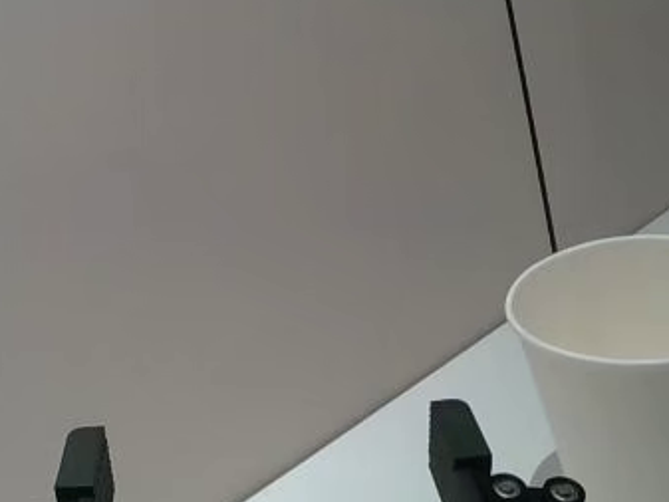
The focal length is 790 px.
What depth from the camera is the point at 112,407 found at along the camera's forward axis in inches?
13.99

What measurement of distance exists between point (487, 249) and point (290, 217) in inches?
5.74

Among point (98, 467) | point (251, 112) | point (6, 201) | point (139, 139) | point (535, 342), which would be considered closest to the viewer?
point (98, 467)

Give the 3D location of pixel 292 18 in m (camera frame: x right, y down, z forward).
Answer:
(-0.020, -0.113, 0.374)

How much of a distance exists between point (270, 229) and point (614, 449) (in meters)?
0.182

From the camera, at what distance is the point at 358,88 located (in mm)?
406

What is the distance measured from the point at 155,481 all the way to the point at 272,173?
15.9 centimetres

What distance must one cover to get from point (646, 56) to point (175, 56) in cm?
34.9

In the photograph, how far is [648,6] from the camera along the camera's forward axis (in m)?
0.536

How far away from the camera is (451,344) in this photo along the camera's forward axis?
1.593ft

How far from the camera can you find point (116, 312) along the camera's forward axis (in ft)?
1.140

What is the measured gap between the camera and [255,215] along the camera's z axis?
38.2 cm

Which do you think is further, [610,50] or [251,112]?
[610,50]

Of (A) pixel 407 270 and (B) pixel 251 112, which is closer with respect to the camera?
(B) pixel 251 112

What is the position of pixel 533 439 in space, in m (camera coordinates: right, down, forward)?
(0.098, 0.093, 0.415)

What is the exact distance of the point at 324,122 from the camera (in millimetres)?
397

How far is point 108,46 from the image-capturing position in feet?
1.050
